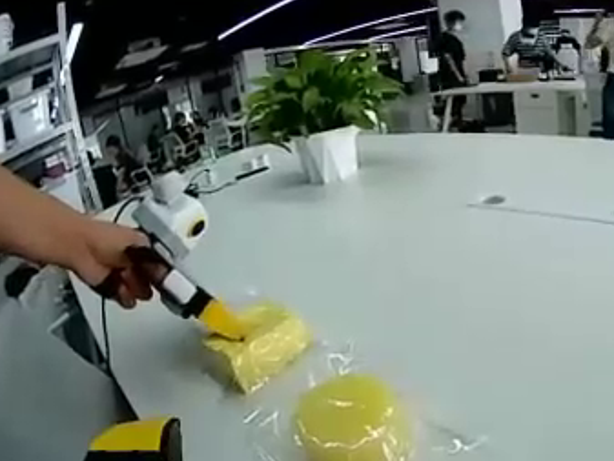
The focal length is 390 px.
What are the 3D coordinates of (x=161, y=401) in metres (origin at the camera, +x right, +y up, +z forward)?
(-0.159, -0.166, 0.346)

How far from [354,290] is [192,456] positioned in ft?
0.878

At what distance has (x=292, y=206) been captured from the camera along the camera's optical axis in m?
0.855

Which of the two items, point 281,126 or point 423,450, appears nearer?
point 423,450

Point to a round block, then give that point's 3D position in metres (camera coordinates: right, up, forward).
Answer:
(348, 429), at (0.021, -0.123, 0.216)

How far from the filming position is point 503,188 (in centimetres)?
65.9

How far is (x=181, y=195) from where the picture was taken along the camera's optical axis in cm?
41.5

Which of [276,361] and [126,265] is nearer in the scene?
[276,361]

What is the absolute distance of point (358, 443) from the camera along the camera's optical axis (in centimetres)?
20.5

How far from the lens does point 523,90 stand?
269.2cm

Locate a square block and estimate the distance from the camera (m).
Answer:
(255, 347), 0.343 m

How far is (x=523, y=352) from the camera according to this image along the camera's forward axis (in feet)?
0.904

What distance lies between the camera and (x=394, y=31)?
5574mm

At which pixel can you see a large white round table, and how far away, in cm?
(609,299), 29.3 cm

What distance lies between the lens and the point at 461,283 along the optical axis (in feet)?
1.332

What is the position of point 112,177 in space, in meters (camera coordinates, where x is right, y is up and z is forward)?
(-1.548, 0.416, 2.714)

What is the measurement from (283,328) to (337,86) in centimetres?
65.4

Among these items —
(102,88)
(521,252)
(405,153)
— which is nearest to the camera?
(521,252)

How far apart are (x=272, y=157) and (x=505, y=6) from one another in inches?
188.21

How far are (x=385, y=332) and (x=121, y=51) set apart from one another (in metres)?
6.523
